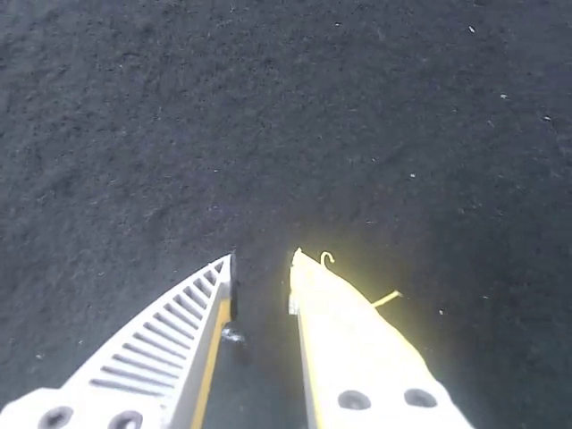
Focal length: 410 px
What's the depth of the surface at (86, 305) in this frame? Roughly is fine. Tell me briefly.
Looks like 162mm.
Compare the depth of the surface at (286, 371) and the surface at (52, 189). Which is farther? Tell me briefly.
The surface at (52, 189) is the more distant one.
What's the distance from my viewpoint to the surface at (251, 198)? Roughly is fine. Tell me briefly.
Depth: 181mm.
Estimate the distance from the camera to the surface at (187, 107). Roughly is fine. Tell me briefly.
It's about 200mm away.
